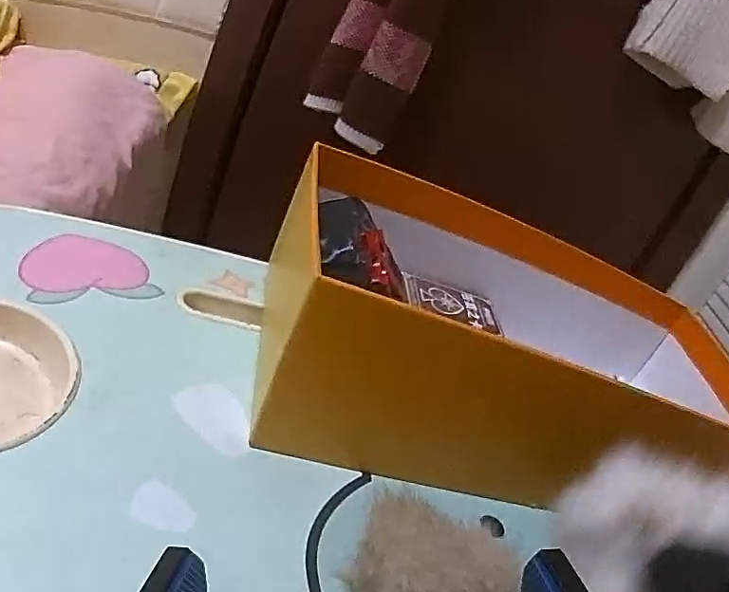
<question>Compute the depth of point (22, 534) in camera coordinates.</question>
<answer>approx. 0.121 metres</answer>
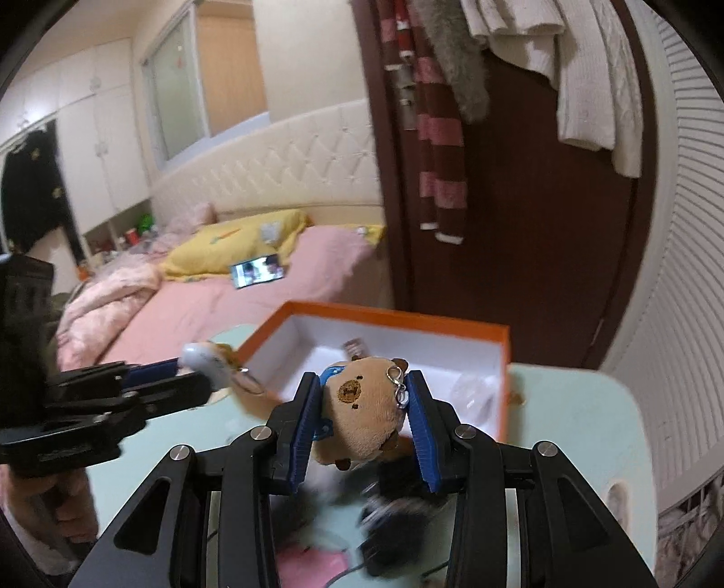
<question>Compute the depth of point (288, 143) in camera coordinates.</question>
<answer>approx. 0.837 metres</answer>
